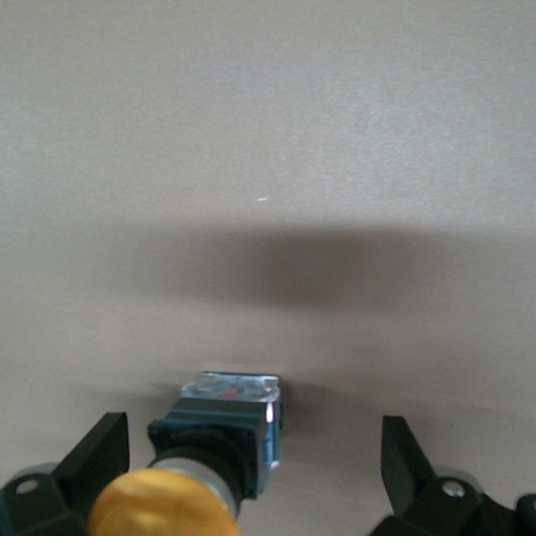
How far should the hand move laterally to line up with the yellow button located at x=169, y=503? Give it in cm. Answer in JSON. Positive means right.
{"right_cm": -1.7}
